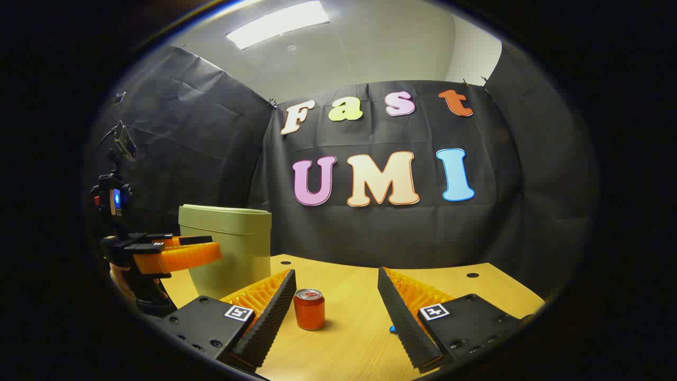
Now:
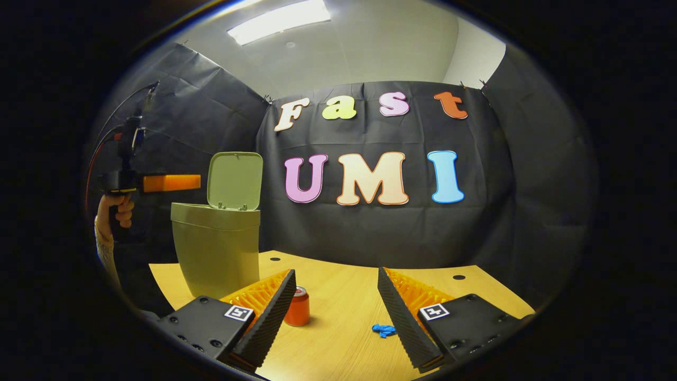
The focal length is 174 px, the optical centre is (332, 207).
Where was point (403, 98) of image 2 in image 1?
[408, 98]
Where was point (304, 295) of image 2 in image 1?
[320, 299]
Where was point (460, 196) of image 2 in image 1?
[470, 193]
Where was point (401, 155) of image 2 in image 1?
[409, 155]
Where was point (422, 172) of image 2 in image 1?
[432, 171]
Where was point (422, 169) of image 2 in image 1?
[431, 168]
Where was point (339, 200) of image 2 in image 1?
[350, 201]
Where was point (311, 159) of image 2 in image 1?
[319, 161]
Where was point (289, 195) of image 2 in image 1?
[298, 198]
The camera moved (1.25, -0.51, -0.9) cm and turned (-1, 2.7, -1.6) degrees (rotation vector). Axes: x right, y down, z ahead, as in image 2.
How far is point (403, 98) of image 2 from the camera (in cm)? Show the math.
Match in image 1: (408, 98)
Lens distortion: too large to triangulate
Depth ≈ 79.7 cm
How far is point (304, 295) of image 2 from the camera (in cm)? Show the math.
Match in image 1: (320, 299)
Lens distortion: too large to triangulate
Depth ≈ 29.7 cm
